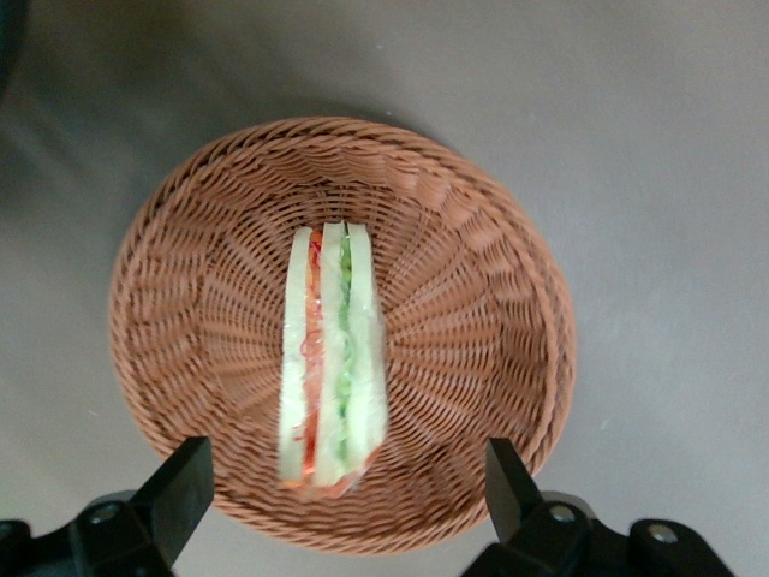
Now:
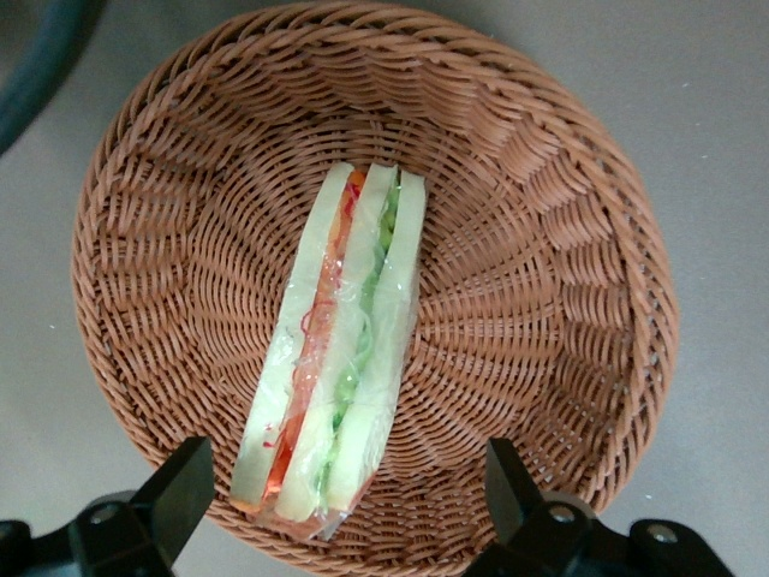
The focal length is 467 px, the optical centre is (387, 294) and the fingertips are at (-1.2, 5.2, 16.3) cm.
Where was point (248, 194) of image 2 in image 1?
[236, 266]
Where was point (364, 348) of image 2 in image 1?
[349, 355]
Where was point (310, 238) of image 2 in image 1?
[292, 288]
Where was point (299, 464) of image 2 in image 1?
[322, 447]
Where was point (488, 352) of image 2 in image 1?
[447, 342]
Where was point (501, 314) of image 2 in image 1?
[449, 310]
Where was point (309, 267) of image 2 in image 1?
[296, 309]
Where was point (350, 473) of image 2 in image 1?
[360, 443]
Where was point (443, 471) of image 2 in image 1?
[441, 447]
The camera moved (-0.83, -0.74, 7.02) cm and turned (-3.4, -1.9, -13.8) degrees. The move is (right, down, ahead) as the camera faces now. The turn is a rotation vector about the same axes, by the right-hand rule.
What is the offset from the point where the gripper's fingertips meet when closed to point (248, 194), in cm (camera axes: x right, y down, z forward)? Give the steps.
Match in image 1: (236, 266)
Lens distortion: small, but there's too little parallax to triangulate reliably
Depth ≈ 25.4 cm
Right of the camera = (x − centre x) × depth ÷ focal length = (248 − 387) × 25.4 ÷ 467 = -7.6 cm
Down from the camera = (y − centre y) × depth ÷ focal length = (194 − 294) × 25.4 ÷ 467 = -5.4 cm
Offset = (right, down, depth) − fingertips = (-7.6, -5.4, 25.4) − (-1.2, 5.2, 16.3) = (-6.4, -10.6, 9.1) cm
Would the fingertips close on that exact spot? no
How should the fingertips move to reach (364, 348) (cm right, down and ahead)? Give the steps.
Match in image 1: (349, 355)
Lens distortion: small
Corrected for the turn = (349, 355) rotated by (3.4, 1.9, 13.8) degrees = (355, 318)
Shift in y = 318 − 348 = -30 px
Pixels from centre = 318 − 294 = 24 px
Depth = (focal length × move down − pixels from centre × move ahead) ÷ shift = (467 × (-0.74) − 24 × 7.02) ÷ (-30) = (-345.58 − 168.48) ÷ (-30) = -514.06 ÷ (-30) = 17.1 cm
Right of the camera = (x − centre x) × depth ÷ focal length = (364 − 387) × 17.1 ÷ 467 = -0.8 cm
Down from the camera = (y − centre y) × depth ÷ focal length = (348 − 294) × 17.1 ÷ 467 = 2.0 cm
Offset = (right, down, depth) − fingertips = (-0.8, 2.0, 17.1) − (-1.2, 5.2, 16.3) = (0.4, -3.2, 0.8) cm
Would the fingertips close on that exact spot? no
